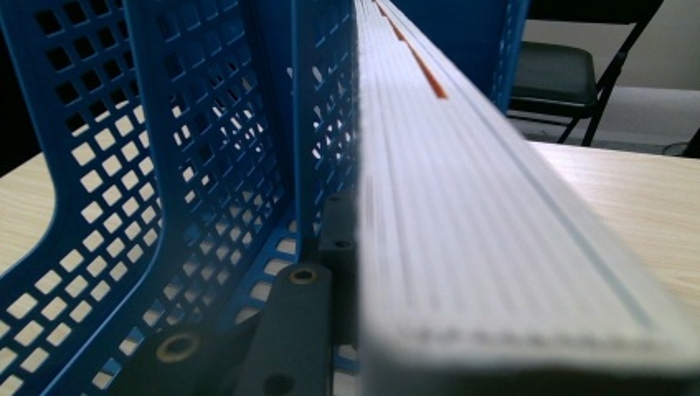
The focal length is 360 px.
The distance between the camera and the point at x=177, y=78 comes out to 19.3cm.
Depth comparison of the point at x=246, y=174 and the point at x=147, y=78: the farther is the point at x=246, y=174.
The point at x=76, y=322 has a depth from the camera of 24.4cm.
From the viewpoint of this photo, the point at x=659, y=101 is 124.3cm away.
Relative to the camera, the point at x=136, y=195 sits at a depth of 27.6cm.
